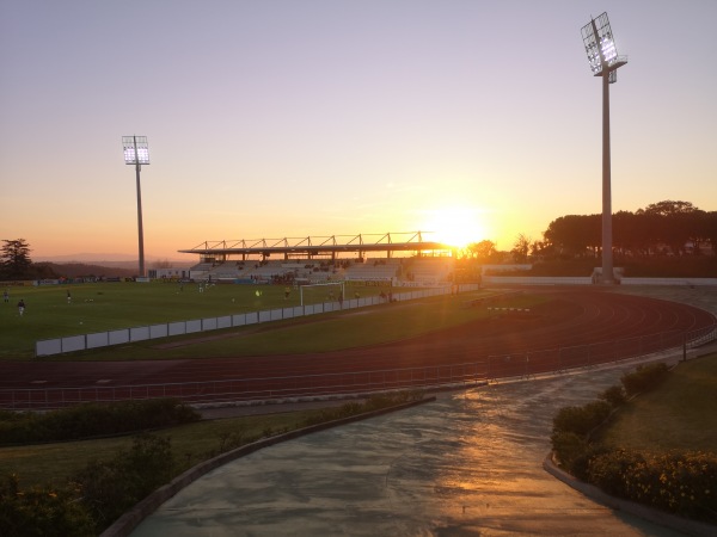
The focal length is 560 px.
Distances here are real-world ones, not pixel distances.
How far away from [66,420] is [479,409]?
13308 mm

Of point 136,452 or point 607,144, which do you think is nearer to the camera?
point 136,452

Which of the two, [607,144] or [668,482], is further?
[607,144]

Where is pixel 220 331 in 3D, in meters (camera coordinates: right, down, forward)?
(-10.16, 4.62, 41.47)

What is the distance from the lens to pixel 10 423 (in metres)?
17.6

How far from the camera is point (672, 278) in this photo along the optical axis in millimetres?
78750

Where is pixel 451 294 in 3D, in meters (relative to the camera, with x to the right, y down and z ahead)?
(12.02, 3.33, 73.12)

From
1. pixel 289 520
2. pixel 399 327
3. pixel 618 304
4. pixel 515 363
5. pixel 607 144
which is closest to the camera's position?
pixel 289 520

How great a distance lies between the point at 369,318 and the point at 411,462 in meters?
36.6

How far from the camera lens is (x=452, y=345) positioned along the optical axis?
121 ft

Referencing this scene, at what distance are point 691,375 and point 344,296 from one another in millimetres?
49009

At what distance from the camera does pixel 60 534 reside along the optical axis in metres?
7.25

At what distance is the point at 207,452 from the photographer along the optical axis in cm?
1267

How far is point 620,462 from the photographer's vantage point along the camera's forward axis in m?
10.2

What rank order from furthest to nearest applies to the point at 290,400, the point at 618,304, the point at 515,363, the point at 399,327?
the point at 618,304 > the point at 399,327 > the point at 515,363 > the point at 290,400

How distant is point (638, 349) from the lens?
33.3 meters

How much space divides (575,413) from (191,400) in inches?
619

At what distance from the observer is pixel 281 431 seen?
1480 centimetres

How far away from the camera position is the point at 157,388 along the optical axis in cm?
2584

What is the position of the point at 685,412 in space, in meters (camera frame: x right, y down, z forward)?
(9.65, 4.25, 16.64)

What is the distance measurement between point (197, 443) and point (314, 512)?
24.1 feet

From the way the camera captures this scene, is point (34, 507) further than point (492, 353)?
No

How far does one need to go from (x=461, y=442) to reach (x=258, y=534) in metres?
7.78
